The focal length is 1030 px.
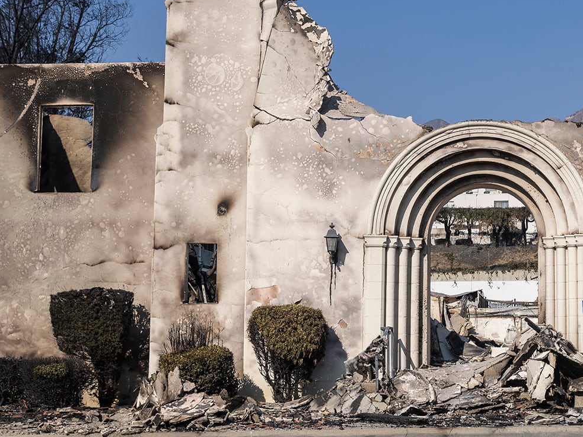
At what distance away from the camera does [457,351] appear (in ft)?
78.9

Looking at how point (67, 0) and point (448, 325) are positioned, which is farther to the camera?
point (67, 0)

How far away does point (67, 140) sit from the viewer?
21.4m

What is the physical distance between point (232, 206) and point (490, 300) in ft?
72.7

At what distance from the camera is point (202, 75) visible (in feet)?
60.5

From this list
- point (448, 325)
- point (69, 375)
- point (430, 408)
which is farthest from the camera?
point (448, 325)

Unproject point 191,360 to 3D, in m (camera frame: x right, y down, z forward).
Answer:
(-1.55, 2.28, 16.96)

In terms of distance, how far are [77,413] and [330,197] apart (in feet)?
17.5

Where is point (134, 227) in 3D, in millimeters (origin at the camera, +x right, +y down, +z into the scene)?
(-2754, 171, 19277)

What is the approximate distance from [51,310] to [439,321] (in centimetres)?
1103

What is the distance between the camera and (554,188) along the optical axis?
57.0 feet

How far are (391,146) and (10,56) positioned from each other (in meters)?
20.8

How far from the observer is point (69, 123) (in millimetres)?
21336

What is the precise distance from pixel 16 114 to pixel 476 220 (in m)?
42.2

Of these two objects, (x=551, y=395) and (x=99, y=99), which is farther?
(x=99, y=99)

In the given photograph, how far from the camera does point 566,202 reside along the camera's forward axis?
1725cm

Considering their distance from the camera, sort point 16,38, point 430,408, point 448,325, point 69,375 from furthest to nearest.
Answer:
point 16,38
point 448,325
point 69,375
point 430,408

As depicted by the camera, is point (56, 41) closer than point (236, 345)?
No

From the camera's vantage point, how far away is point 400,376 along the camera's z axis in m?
16.5

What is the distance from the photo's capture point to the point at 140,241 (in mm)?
19258

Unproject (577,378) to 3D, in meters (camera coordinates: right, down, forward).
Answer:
(4.58, 2.60, 16.06)

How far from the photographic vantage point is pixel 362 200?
1761 centimetres

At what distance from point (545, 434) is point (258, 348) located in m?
5.51
